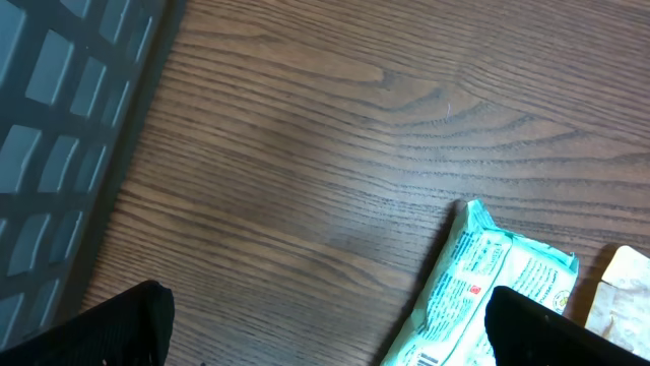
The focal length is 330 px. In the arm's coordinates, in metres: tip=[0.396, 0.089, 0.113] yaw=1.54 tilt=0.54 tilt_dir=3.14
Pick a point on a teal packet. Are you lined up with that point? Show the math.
Teal packet: at (491, 258)
Where the gripper would land: (327, 251)
Gap right in the picture: about 0.091 m
Gap up in the picture: about 0.001 m
Picture right, in the arm's axes = (cos(yaw), sin(yaw)) = (cos(1.54), sin(1.54)) = (0.031, 1.000)
Picture up, in the arm's axes = (-sin(yaw), cos(yaw)) = (-1.000, 0.031)
Move = gap right * picture right + gap up * picture up = 0.091 * (0.031, 1.000) + 0.001 * (-1.000, 0.031) = (0.002, 0.091) m
Target = tip + move = (0.396, 0.089) + (0.002, 0.091) = (0.398, 0.180) m
Length of the move = sqrt(0.002^2 + 0.091^2) = 0.091 m
Lined up (within 0.02 m)? 0.091 >= 0.02, so no
